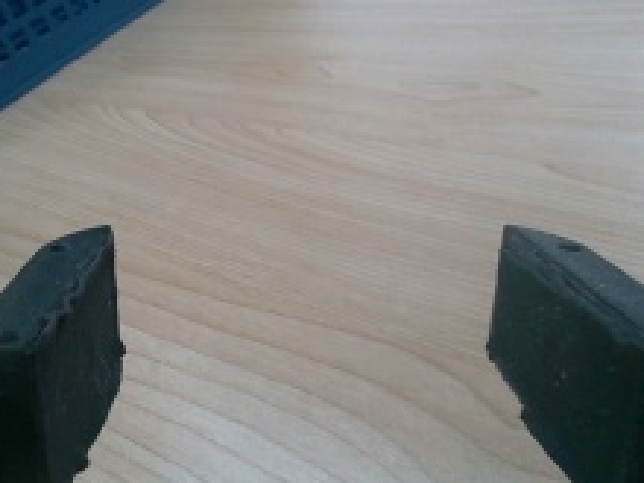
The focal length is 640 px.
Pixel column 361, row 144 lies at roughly 27.1 cm from the camera.
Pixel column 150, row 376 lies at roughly 19.3 cm from the camera.
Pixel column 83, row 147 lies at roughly 31.6 cm from the camera.
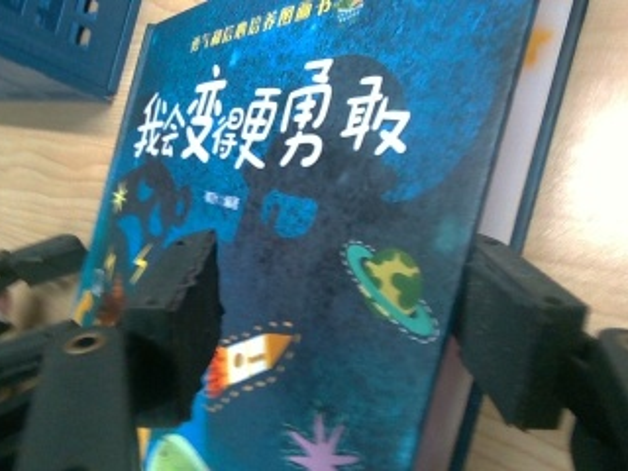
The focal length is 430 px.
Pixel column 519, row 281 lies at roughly 7.5 cm from the camera.
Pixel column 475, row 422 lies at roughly 10.7 cm from the camera.
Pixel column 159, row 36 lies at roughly 23.3 cm from the camera.
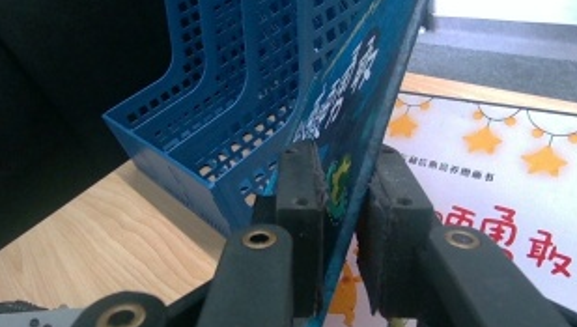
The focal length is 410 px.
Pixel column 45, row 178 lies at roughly 116.3 cm from the camera.
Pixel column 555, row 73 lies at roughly 150.6 cm from the camera.
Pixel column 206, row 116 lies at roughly 50.0 cm from the camera.
